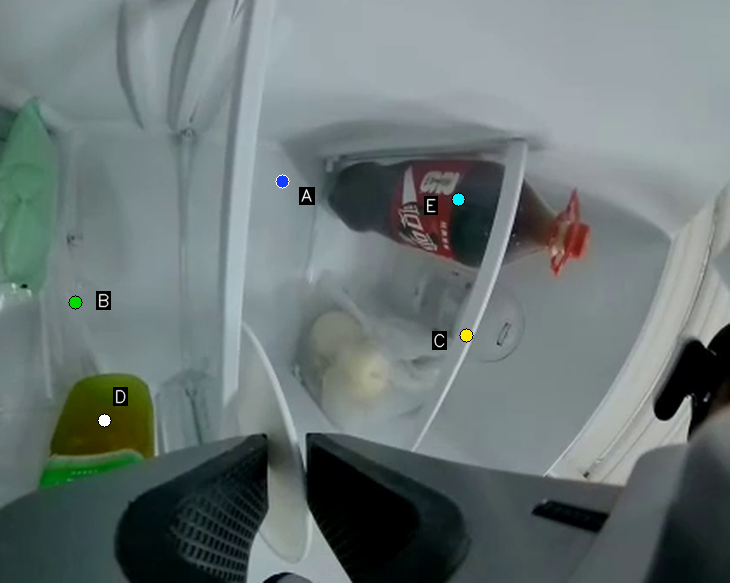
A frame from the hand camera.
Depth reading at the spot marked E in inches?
Roughly 9.1 in.
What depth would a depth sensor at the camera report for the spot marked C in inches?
Roughly 8.6 in.
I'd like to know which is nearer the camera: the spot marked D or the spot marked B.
The spot marked D.
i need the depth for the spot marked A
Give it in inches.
Roughly 13.4 in.
